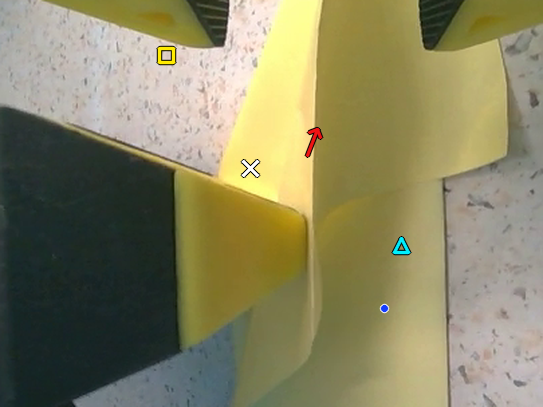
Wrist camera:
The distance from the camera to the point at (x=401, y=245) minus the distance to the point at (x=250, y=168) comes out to -4.3 cm.
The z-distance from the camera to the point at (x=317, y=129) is 14.3 cm.
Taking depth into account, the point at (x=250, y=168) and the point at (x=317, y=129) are 4.2 cm apart.
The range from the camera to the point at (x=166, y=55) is 21.4 cm.
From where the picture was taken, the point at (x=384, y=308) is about 14.3 cm away.
